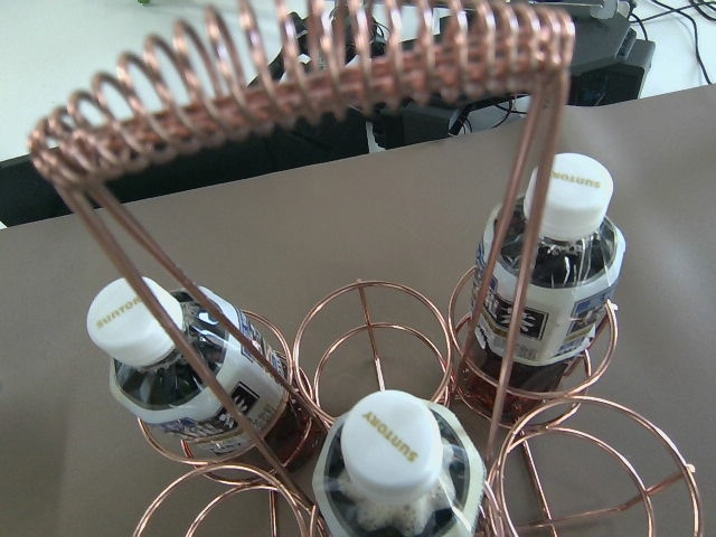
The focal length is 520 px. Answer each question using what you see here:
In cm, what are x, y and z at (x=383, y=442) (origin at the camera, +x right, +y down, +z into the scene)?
(0.7, 5.0, 15.4)

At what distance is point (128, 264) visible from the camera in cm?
11.1

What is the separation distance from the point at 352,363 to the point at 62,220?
0.329m

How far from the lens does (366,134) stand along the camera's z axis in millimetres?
560

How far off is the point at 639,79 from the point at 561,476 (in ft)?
1.299

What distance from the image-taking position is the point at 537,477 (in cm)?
34.2

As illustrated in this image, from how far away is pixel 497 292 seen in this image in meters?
0.232

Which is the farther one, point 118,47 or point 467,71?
point 118,47

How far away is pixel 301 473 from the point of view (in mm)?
360

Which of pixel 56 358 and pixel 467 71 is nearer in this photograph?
pixel 467 71

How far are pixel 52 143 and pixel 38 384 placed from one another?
41.1 cm

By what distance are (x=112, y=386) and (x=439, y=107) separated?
1.308 feet

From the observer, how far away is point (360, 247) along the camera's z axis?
17.93 inches

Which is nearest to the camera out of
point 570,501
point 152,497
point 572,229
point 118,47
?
point 572,229

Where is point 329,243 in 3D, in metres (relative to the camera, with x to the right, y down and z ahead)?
(-0.026, -0.025, 0.461)

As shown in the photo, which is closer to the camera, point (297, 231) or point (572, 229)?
point (572, 229)

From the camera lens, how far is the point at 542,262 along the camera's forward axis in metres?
0.214

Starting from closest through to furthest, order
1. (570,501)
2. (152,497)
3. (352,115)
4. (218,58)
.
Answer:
(218,58) → (570,501) → (152,497) → (352,115)

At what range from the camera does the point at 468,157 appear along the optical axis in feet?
1.626

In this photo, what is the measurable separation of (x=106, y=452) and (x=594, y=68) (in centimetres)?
54.9

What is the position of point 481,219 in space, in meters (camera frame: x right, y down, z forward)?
(0.108, -0.045, 0.457)

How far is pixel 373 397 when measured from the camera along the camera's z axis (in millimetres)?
161

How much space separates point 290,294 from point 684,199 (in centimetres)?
34.6
